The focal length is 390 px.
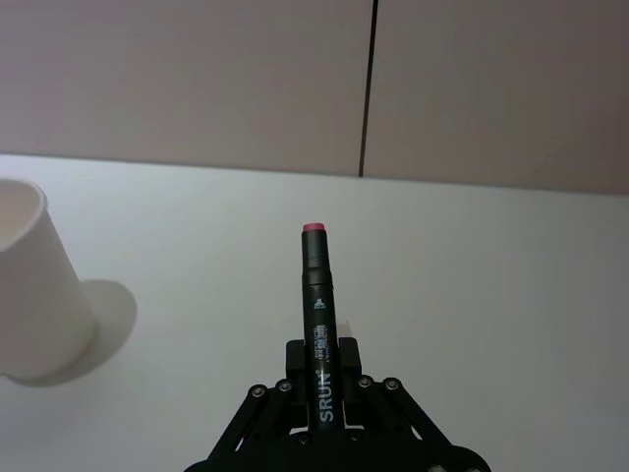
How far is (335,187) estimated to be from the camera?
16.53 inches

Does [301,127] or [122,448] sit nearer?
[122,448]

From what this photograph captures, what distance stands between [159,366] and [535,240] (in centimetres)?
34.3

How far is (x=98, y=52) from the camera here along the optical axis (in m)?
0.372

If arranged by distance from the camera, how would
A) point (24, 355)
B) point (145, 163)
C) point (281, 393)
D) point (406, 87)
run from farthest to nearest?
point (145, 163) → point (406, 87) → point (24, 355) → point (281, 393)

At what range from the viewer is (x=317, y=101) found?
1.232 ft

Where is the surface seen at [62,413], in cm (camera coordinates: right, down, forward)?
(-16.6, 11.8, 25.4)

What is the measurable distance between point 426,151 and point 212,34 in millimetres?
232

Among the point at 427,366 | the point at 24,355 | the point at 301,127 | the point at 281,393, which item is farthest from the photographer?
the point at 301,127

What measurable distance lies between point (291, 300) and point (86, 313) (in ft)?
0.490

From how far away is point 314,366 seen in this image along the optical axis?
16.1 centimetres

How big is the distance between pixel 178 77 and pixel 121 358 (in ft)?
0.869

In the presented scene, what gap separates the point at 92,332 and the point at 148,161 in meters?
0.240

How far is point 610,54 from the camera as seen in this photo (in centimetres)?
31.1

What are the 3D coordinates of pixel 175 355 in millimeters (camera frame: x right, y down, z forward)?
(-101, 87, 282)

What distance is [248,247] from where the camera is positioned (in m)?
0.355

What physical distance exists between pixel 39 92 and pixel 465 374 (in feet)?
1.623

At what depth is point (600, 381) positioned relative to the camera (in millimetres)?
274

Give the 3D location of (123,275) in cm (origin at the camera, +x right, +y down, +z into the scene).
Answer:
(-16.5, 3.4, 33.4)

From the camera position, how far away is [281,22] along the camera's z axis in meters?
0.330

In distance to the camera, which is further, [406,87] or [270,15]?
[406,87]

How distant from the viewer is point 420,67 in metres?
0.340

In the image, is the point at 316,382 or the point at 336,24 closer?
the point at 316,382
